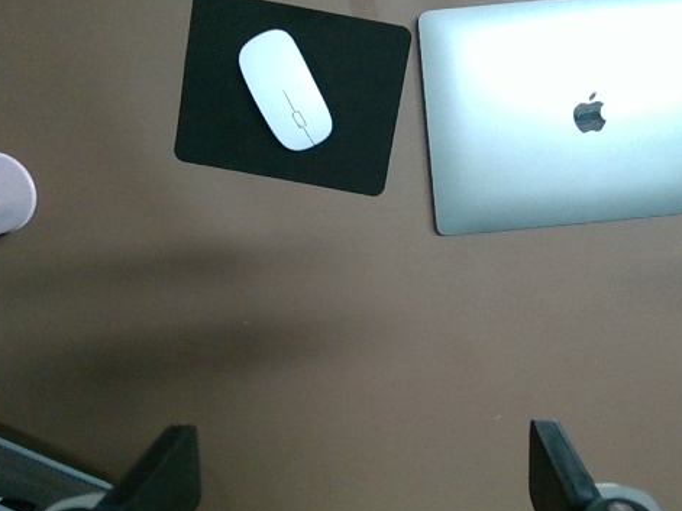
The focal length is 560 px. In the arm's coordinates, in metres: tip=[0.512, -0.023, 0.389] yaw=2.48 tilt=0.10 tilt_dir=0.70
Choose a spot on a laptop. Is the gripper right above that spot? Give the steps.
Laptop: pixel (587, 109)
Where the gripper would land: (400, 213)
Offset right in the picture ~ 0.179 m
Offset up in the picture ~ 0.097 m
Picture right, in the arm's axes = (cos(yaw), sin(yaw)) = (cos(2.48), sin(2.48)) = (-0.789, 0.614)
Picture up, in the arm's axes = (-sin(yaw), cos(yaw)) = (-0.614, -0.789)
Move = offset right * picture right + offset up * picture up = 0.179 * (-0.789, 0.614) + 0.097 * (-0.614, -0.789) = (-0.201, 0.033) m
Target = tip + move = (0.512, -0.023) + (-0.201, 0.033) = (0.311, 0.010) m
Length of the move = sqrt((-0.201)**2 + 0.033**2) = 0.204 m
Lined up (within 0.02 m)? 0.204 >= 0.02, so no
